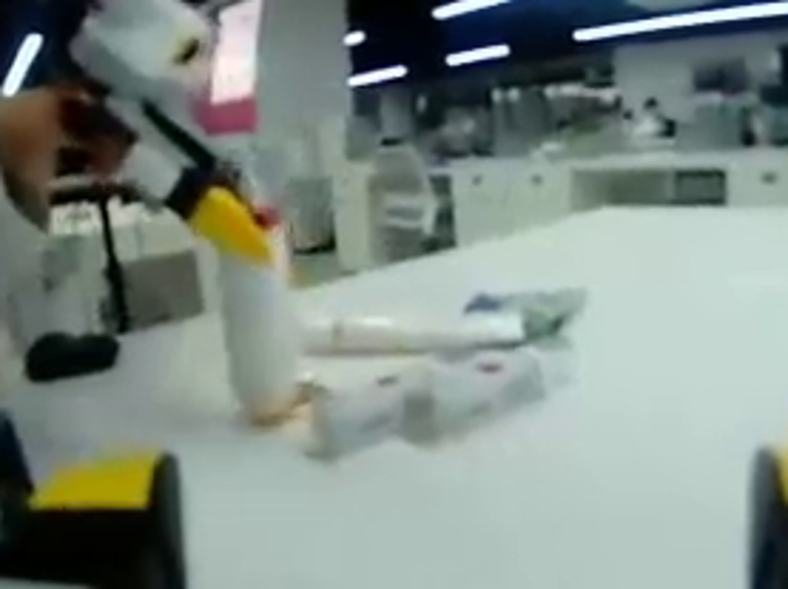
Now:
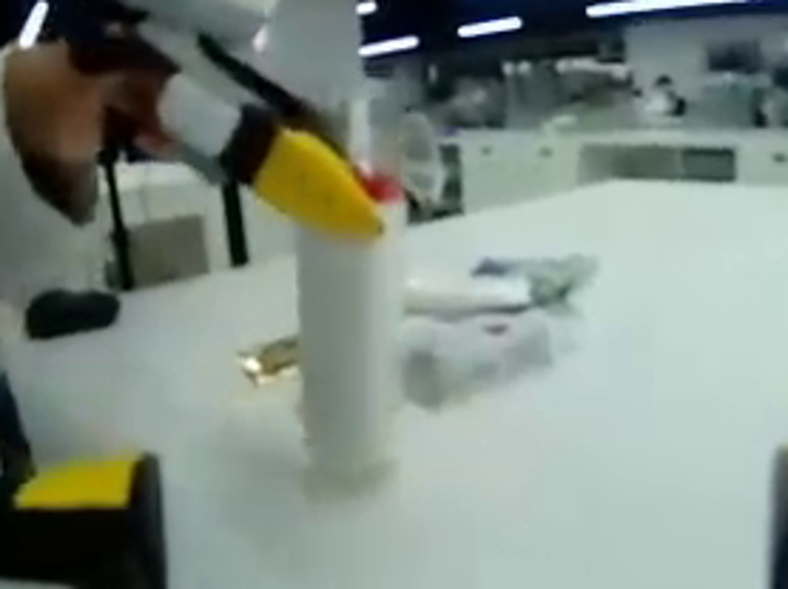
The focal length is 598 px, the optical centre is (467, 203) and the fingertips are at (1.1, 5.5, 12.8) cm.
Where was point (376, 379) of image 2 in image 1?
[375, 420]
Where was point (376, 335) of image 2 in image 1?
[373, 375]
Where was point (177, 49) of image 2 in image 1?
[129, 115]
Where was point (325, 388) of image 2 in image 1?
[326, 428]
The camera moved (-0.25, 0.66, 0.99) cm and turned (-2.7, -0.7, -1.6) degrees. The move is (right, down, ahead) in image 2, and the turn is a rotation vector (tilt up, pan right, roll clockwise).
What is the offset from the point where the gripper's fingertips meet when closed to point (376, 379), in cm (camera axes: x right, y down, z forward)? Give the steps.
Match in image 1: (375, 420)
Lens distortion: small
With the camera's turn undone = (375, 420) rotated by (2.7, 0.7, 1.6) degrees = (378, 386)
Parallax in y = 386 - 379 = 7 px, too small to triangulate
Depth ≈ 24.1 cm
Right of the camera ≈ -3.8 cm
Down from the camera ≈ 7.4 cm
From the fingertips = (right, down, depth) - fingertips = (-3.8, 7.4, 24.1) - (1.1, 5.5, 12.8) = (-4.9, 1.9, 11.3) cm
If I closed now, would that point be between the fingertips? no
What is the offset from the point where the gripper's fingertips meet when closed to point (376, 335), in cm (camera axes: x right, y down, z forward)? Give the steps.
Match in image 1: (373, 375)
Lens distortion: small
With the camera's turn undone = (373, 375) rotated by (2.7, 0.7, 1.6) degrees = (377, 342)
Parallax in y = 342 - 335 = 7 px, too small to triangulate
Depth ≈ 23.5 cm
Right of the camera ≈ -3.7 cm
Down from the camera ≈ 5.3 cm
From the fingertips = (right, down, depth) - fingertips = (-3.7, 5.3, 23.5) - (1.1, 5.5, 12.8) = (-4.8, -0.2, 10.7) cm
If I closed now, would that point be between the fingertips? no
